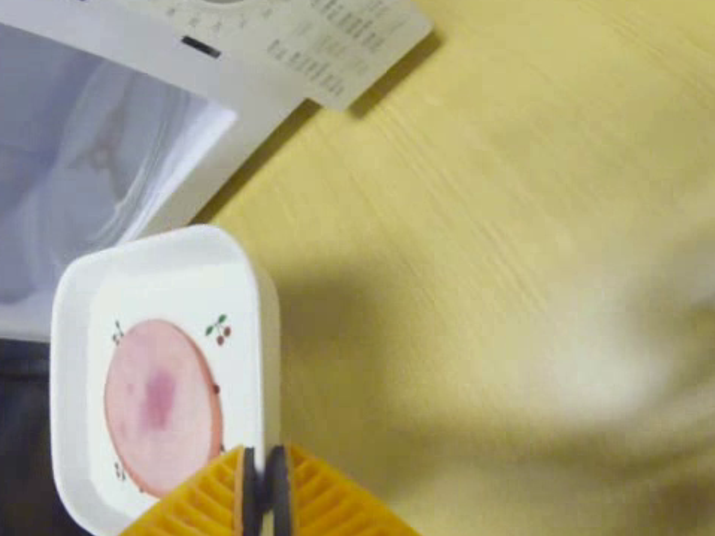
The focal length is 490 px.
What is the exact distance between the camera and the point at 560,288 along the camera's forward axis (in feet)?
0.64

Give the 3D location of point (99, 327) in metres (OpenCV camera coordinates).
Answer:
(-0.127, 0.035, 0.211)

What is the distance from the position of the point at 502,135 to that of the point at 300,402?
0.644ft

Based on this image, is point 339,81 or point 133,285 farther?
point 339,81

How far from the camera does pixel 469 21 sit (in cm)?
23.4

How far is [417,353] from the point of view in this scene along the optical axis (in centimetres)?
23.1

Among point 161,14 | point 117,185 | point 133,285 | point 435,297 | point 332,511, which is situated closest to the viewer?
point 332,511

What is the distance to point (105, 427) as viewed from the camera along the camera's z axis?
19.5 cm

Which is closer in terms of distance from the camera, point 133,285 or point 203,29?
point 203,29

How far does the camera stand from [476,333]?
21.6 centimetres

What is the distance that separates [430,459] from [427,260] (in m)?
0.11

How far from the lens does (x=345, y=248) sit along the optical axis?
267 millimetres

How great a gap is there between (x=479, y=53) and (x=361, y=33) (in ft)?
0.22

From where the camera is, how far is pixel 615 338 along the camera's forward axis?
178 millimetres

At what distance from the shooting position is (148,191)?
314 mm

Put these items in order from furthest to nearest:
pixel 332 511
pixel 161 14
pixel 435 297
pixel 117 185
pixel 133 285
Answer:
1. pixel 117 185
2. pixel 435 297
3. pixel 133 285
4. pixel 161 14
5. pixel 332 511

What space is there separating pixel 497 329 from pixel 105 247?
29.7 cm

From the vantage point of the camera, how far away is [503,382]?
0.20 m

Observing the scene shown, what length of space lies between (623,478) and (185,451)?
18.2cm

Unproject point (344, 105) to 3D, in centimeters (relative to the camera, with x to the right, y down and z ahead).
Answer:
(-0.4, -10.2, 25.3)

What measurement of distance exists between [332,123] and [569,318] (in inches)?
7.42

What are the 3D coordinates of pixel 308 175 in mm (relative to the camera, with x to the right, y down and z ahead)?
(-29, -65, 291)

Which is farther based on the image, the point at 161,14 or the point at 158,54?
the point at 158,54
